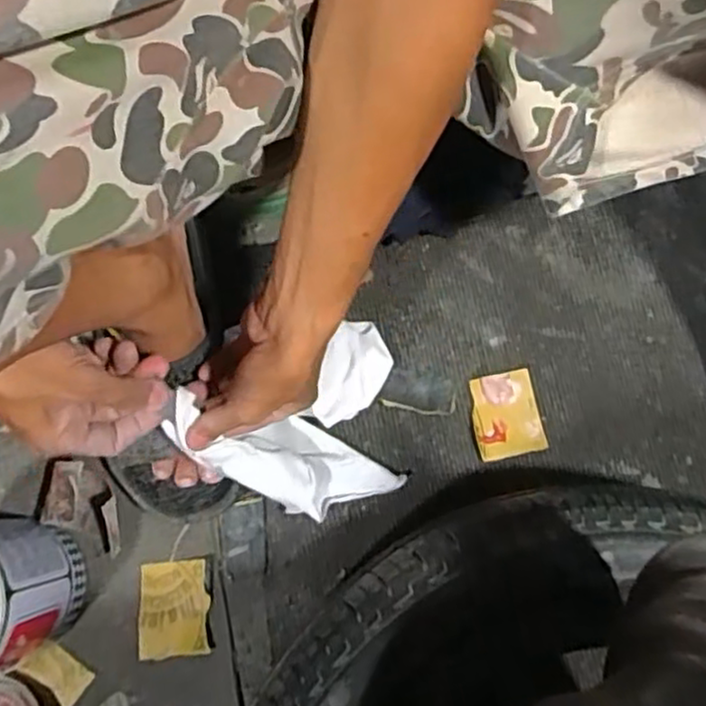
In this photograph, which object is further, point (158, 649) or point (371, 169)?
point (158, 649)

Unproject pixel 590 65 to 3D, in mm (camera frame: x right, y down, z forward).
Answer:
(137, -165, 383)

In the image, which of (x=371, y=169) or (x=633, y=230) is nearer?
(x=371, y=169)

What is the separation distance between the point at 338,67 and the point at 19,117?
6.51 inches

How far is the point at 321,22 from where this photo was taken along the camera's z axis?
0.334 metres

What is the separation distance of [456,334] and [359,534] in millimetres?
185

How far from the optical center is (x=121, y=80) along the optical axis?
245mm

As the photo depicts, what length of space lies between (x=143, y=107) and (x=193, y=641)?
0.450 metres

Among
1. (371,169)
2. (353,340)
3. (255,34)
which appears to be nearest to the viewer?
(255,34)

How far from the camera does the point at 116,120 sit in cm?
25.9

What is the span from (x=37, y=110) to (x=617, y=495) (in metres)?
0.405

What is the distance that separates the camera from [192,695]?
584mm

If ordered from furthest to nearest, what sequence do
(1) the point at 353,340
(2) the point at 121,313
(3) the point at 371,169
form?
(1) the point at 353,340, (2) the point at 121,313, (3) the point at 371,169

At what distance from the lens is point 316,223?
396 mm

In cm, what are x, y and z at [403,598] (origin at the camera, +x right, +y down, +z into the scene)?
(3.3, 14.8, 45.0)

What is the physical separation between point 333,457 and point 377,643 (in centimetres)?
17.0

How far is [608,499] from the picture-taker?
0.465 metres

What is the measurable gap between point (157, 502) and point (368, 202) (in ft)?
1.085

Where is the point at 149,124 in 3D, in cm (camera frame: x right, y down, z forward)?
(-7.9, -9.0, 27.5)

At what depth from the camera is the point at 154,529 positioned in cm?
60.1

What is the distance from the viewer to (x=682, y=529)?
44.8cm

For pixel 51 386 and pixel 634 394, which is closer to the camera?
pixel 51 386

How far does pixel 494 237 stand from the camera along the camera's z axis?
0.636 m
